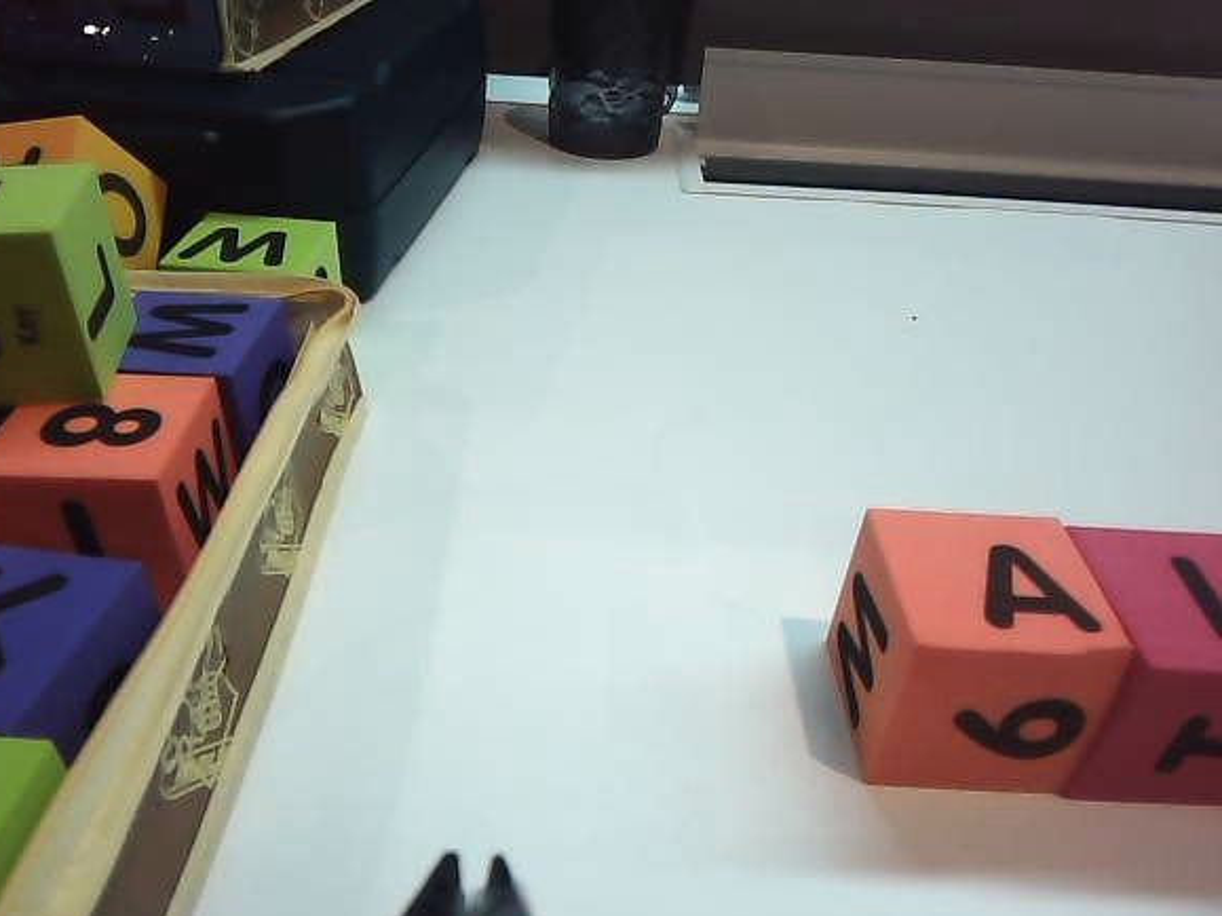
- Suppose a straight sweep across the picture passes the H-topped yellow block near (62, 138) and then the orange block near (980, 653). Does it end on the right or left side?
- Right
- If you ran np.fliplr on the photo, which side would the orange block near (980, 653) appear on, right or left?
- Left
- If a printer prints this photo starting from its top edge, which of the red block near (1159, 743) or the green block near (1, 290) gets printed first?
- The green block
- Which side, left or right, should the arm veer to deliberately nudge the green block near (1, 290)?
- Left
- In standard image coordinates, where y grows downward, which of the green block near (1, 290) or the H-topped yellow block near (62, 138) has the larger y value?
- The green block
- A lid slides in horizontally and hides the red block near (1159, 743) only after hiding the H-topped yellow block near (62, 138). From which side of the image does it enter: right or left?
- Left
